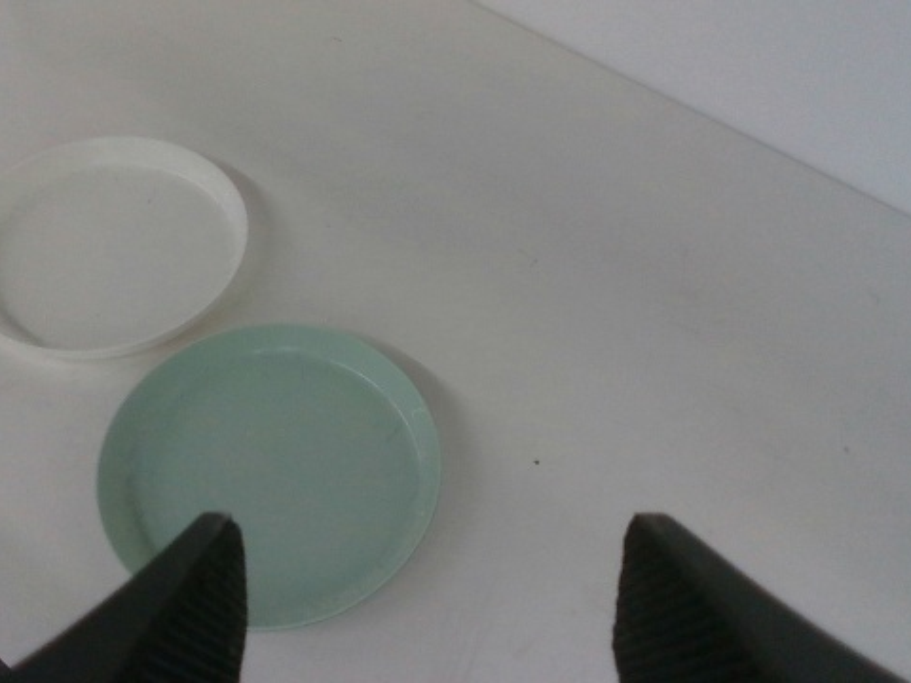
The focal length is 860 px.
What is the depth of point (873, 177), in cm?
62.6
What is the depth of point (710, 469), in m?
0.49
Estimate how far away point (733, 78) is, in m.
0.66
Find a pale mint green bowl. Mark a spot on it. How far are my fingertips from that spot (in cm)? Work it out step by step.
Where the fingertips would meet: at (431, 577), depth ≈ 11.9 cm
Pale mint green bowl: at (274, 429), depth ≈ 49.6 cm
Ahead = object depth − fingertip depth = 49.6 − 11.9 = 37.7 cm
Right of the fingertips ≈ -6.8 cm
Down from the fingertips ≈ 1.6 cm
Total distance = √(ahead² + right² + down²) = √(37.7² + (-6.8)² + 1.6²) = 38.3 cm
